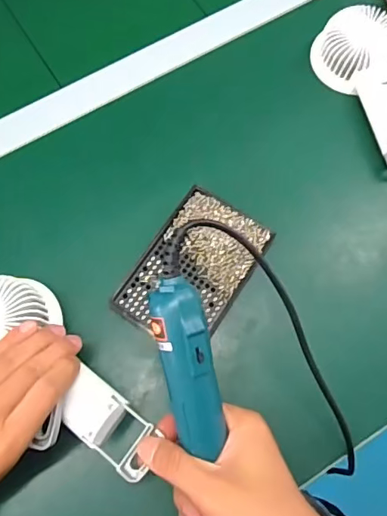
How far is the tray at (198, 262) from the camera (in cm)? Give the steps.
Edges: (227, 204), (146, 331)
True size ≈ 13.6 cm
Apparent size = sqrt((227 - 146)^2 + (331 - 204)^2) = 151 px
Focal length ≈ 480 px
Distance = focal length * true size / apparent size = 480 * 13.6 / 151 = 43.2 cm
